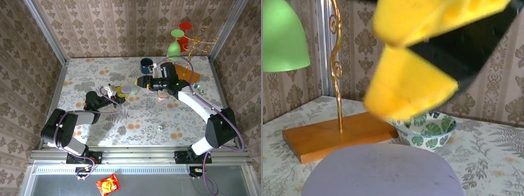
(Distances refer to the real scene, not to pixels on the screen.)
[INFO] est. distance point <281, 180> to point <518, 25>: 58.9 cm
[INFO] nearest to cam (point <488, 159>|point <283, 108>): point <488, 159>
[INFO] depth at point <518, 25>: 66.6 cm
